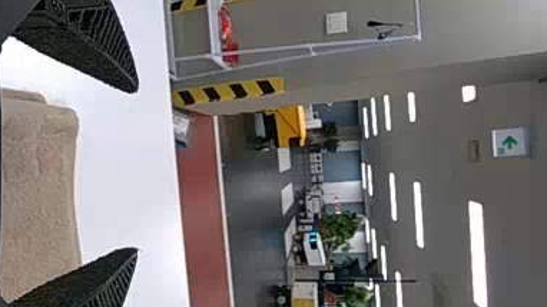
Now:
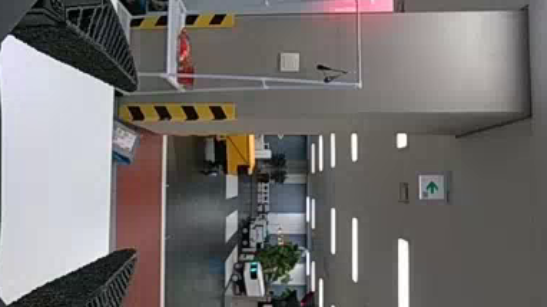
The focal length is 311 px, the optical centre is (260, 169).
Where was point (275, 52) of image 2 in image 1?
[320, 14]
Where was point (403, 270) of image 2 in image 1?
[476, 234]
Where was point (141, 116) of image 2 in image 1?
[191, 100]
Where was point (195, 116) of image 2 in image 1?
[243, 94]
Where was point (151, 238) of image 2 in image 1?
[213, 217]
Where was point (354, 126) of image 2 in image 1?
[415, 84]
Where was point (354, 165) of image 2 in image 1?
[413, 126]
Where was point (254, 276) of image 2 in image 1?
[314, 246]
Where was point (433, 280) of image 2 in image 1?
[513, 244]
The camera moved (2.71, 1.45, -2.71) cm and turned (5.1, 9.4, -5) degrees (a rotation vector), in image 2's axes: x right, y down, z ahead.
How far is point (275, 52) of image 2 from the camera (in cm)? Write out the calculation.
Same point in image 1: (320, 14)
Lens distortion: small
With the camera's turn undone = (320, 14) rotated by (-5.1, -9.4, 5) degrees = (278, 53)
Shift in x = 278 - 275 = 3 px, too small to triangulate
Depth: about 207.9 cm
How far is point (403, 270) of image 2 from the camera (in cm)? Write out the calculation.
Same point in image 1: (476, 234)
Lens distortion: small
With the camera's turn undone = (476, 234) rotated by (-5.1, -9.4, 5) degrees = (405, 272)
Shift in x = 405 - 403 = 2 px, too small to triangulate
Depth: about 388.9 cm
